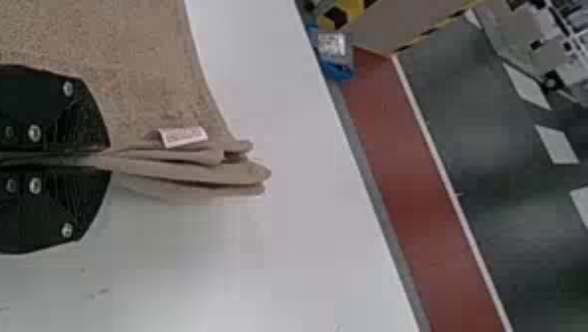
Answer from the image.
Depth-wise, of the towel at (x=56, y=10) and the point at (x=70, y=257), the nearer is the point at (x=70, y=257).
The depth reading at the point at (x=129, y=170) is 214mm.
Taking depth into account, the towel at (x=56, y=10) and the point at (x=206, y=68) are 113mm apart.
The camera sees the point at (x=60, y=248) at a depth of 202mm.
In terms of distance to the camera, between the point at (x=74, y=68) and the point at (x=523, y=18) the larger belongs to the point at (x=523, y=18).
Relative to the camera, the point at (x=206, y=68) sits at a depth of 321mm.
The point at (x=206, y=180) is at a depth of 255mm.
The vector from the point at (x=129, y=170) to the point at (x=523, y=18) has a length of 6868mm.
